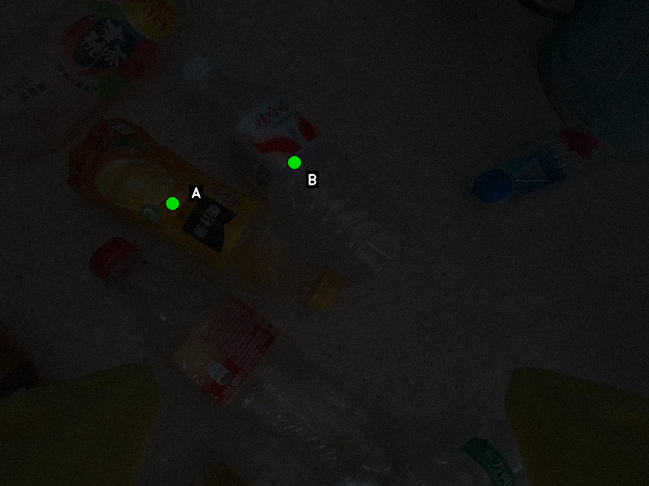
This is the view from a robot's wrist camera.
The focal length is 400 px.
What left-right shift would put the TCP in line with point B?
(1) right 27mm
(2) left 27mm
(2)
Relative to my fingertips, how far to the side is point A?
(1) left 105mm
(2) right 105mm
(1)
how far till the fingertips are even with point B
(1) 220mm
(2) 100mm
(1)
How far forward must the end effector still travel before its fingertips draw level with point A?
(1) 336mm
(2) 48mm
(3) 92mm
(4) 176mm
(4)
